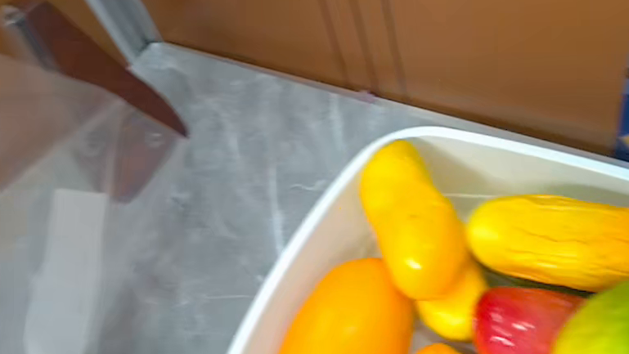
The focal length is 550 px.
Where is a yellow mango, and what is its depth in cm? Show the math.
Pixel: (550, 239)
Edges: (564, 286), (579, 200)
Size in the image = √((579 - 564)² + (286 - 200)²) = 87 px
True size ≈ 4.9 cm
Distance from the camera = focal length · true size / size in the image = 550 · 4.9 / 87 = 31.0 cm
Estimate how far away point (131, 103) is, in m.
0.56
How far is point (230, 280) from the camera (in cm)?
49.2
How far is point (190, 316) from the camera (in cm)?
48.0
